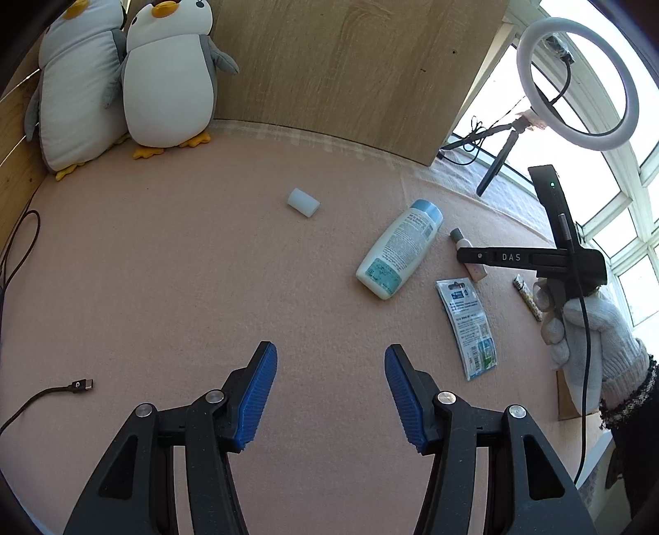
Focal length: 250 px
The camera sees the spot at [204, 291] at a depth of 7 inches.
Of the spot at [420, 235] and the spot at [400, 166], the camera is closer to the spot at [420, 235].
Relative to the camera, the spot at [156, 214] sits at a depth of 8 inches.
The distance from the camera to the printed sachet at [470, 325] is 9 inches.
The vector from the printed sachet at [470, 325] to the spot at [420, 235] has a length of 4 inches.
